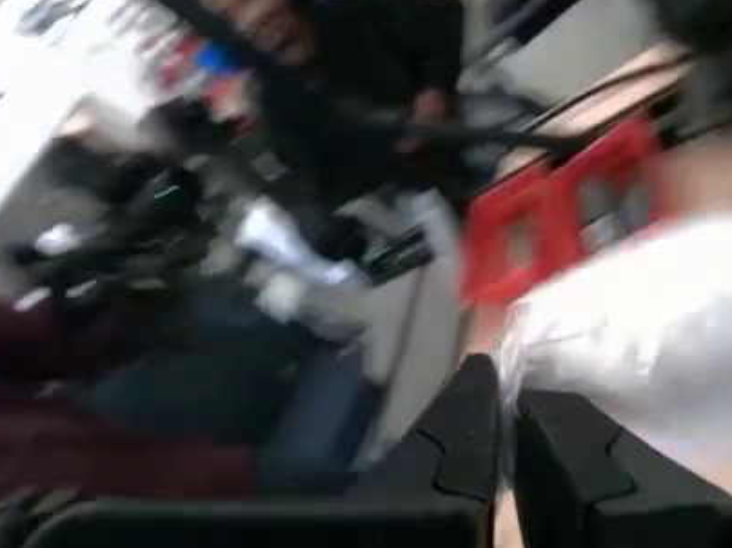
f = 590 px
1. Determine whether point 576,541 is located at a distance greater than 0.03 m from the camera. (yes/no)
yes
